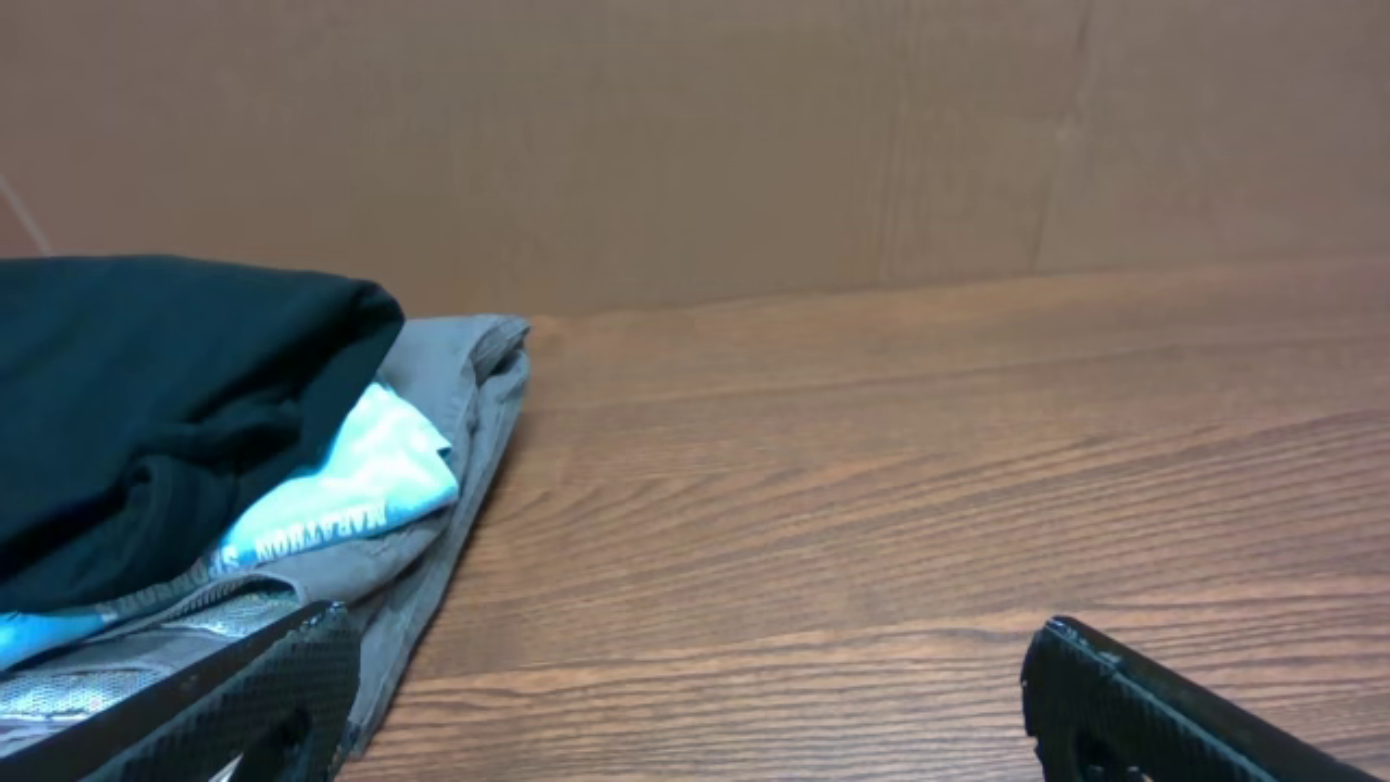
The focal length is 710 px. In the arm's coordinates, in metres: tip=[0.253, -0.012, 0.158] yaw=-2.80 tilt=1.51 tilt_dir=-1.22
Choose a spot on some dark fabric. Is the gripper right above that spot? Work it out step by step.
Dark fabric: pixel (190, 366)
Where the gripper would land: below the picture
Error right in the picture ≈ -0.209 m
Error up in the picture ≈ 0.185 m
Picture right, in the arm's axes = (cos(yaw), sin(yaw)) = (cos(-2.80), sin(-2.80)) = (-0.942, -0.335)
Picture up, in the arm's axes = (-sin(yaw), cos(yaw)) = (0.335, -0.942)
Move = error right × picture right + error up × picture up = -0.209 × (-0.942, -0.335) + 0.185 × (0.335, -0.942) = (0.259, -0.104) m
New position = tip + move = (0.253, -0.012) + (0.259, -0.104) = (0.512, -0.116) m
Length of the move = √(0.259² + (-0.104)²) = 0.279 m
Lined up (within 0.02 m)? 0.279 ≥ 0.02, so no
